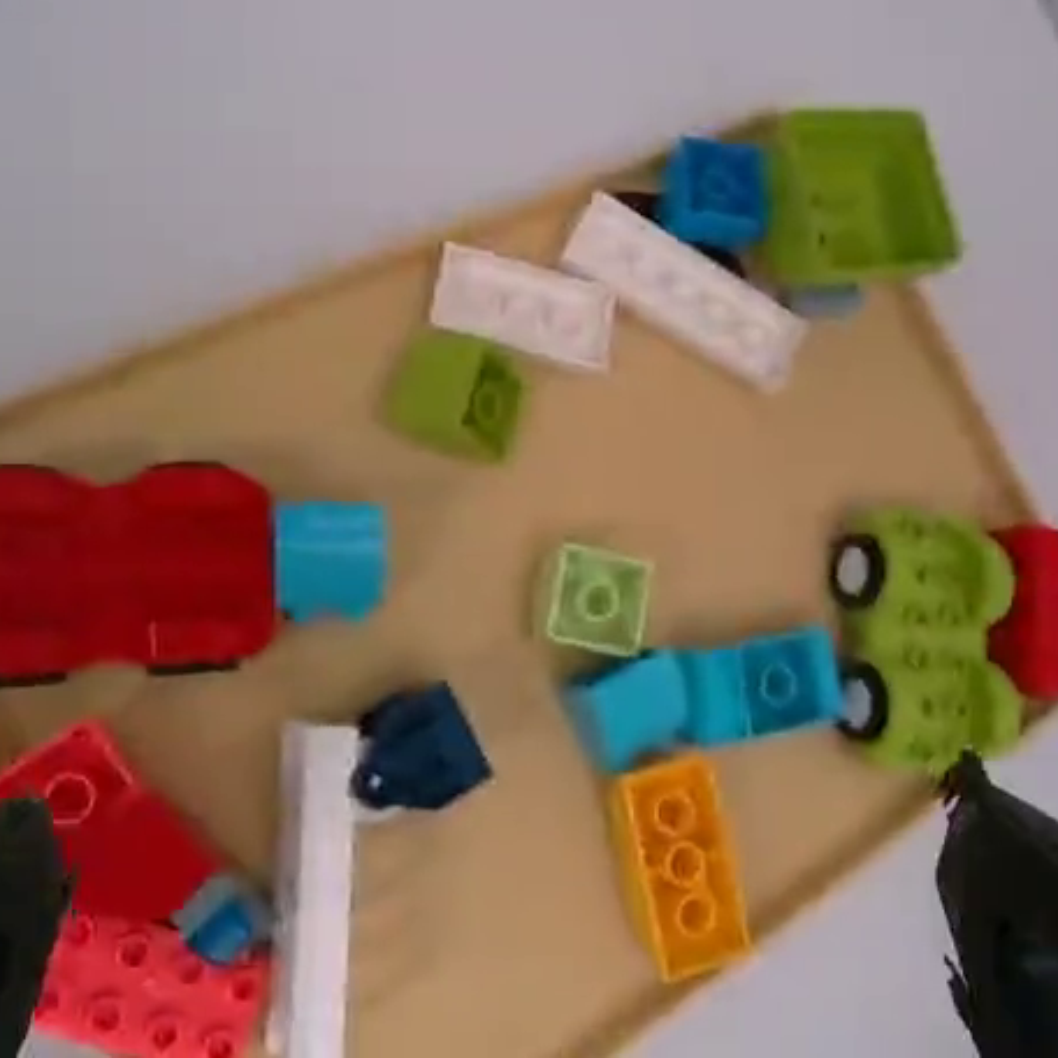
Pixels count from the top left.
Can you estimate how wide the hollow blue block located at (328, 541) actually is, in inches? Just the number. 1.3
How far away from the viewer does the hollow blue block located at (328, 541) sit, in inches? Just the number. 10.5
